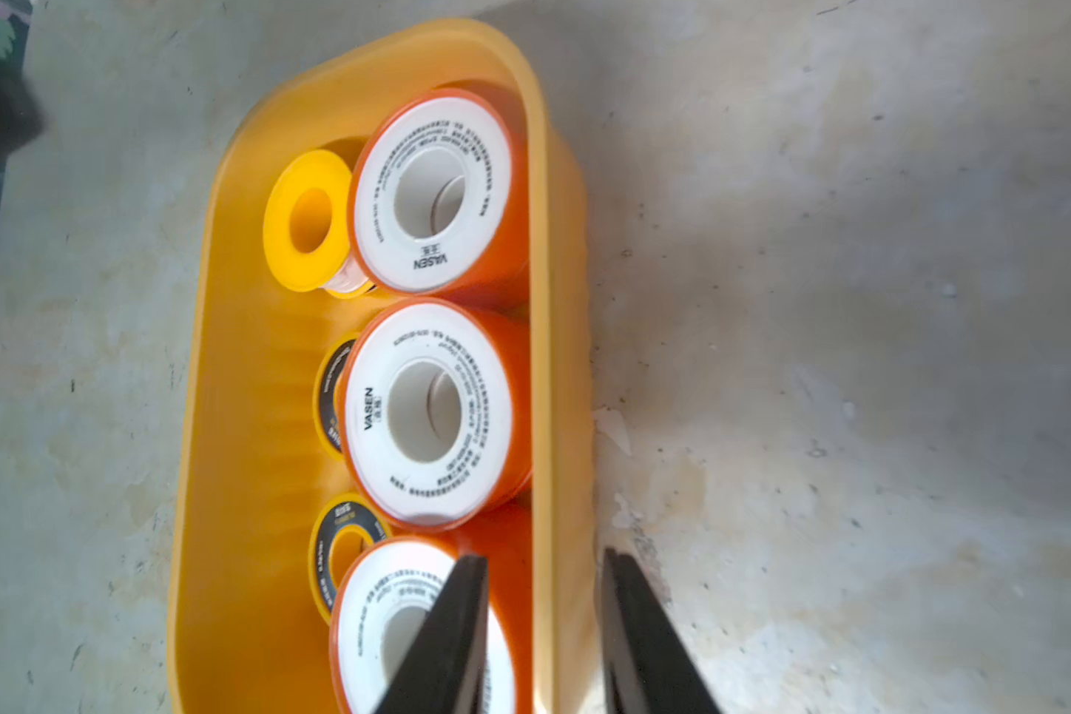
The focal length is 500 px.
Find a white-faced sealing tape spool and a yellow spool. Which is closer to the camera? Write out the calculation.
White-faced sealing tape spool: pixel (436, 405), depth: about 16.6 cm
Yellow spool: pixel (312, 263), depth: about 20.8 cm
Compare the depths: 16.6 < 20.8
Answer: white-faced sealing tape spool
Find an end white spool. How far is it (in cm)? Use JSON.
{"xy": [391, 590], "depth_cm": 15.5}
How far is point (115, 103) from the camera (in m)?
0.421
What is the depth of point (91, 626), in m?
0.332
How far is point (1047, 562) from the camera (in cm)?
13.0
